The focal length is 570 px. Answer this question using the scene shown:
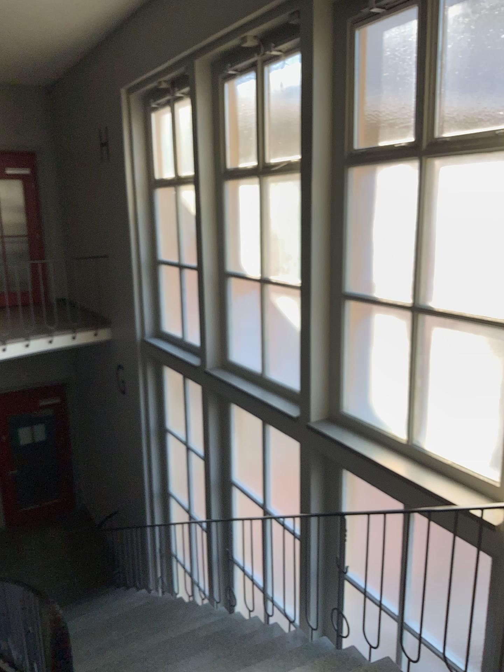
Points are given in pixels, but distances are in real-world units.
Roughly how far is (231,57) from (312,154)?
1.37 m

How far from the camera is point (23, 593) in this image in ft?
13.6

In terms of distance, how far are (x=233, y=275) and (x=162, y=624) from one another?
9.98 ft

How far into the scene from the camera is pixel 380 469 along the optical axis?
3350mm

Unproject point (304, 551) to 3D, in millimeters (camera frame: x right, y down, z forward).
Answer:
(394, 1664, 4348)

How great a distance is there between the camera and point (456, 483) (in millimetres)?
3051

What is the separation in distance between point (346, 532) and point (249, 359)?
166cm

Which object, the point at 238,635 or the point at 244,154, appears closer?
the point at 238,635

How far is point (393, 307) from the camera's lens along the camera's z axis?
338cm

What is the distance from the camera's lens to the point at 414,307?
322cm

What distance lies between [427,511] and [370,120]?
2407 millimetres

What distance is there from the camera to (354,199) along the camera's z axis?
3.72 meters

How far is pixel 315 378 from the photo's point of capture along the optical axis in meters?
3.96

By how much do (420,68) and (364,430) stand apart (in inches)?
84.9

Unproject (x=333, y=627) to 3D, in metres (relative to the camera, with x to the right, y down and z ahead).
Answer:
(0.59, 2.16, 4.18)

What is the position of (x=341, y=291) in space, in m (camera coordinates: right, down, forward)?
(0.59, -0.28, 3.77)

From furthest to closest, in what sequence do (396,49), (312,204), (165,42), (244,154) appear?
(165,42), (244,154), (312,204), (396,49)

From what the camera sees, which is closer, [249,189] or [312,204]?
[312,204]

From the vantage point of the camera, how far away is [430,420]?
3211mm

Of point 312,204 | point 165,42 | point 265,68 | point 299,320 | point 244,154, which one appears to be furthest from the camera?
point 165,42

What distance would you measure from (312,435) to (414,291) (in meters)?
1.33

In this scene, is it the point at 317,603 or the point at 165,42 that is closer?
the point at 317,603

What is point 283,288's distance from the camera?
448 centimetres
